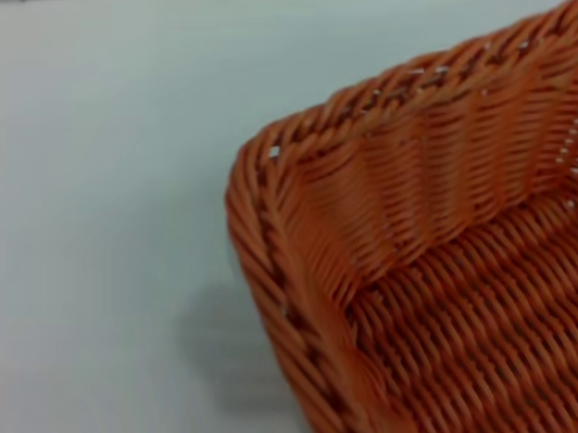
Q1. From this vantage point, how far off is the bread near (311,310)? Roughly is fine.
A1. I can't spot any bread.

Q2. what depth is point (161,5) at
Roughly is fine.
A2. 41 cm from the camera.

